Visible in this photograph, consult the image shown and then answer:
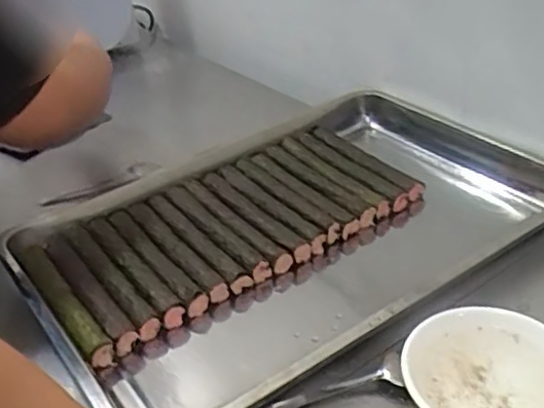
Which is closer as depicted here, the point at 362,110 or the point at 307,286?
the point at 362,110

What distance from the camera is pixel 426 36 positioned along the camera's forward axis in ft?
3.013

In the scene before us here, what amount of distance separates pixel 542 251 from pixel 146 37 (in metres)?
1.056

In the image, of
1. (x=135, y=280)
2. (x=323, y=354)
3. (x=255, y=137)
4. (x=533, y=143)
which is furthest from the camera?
(x=255, y=137)

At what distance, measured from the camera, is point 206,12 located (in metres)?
1.381

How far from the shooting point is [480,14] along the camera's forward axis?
2.680ft

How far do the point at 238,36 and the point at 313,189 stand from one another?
0.641m

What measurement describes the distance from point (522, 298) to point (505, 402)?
0.543ft

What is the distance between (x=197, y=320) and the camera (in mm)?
654

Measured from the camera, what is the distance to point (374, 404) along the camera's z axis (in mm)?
539

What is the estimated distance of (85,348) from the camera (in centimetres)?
59.1

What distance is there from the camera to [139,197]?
804mm

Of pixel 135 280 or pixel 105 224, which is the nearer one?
pixel 135 280

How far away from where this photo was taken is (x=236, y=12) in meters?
1.314

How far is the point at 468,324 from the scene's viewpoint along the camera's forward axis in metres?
0.555

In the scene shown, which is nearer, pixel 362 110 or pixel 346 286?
pixel 362 110

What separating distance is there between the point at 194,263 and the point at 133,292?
7.5 cm

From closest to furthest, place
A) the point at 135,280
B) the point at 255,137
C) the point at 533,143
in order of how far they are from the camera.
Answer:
the point at 135,280 → the point at 533,143 → the point at 255,137

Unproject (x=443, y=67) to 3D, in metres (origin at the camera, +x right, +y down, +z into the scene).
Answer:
(0.249, -0.198, 0.925)

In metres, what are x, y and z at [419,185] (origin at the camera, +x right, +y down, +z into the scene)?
(0.178, -0.022, 0.768)

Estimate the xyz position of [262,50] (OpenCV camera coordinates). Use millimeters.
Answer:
(-18, -306, 1284)

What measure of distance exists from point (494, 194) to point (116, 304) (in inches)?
19.54

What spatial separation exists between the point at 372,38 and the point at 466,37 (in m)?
0.210
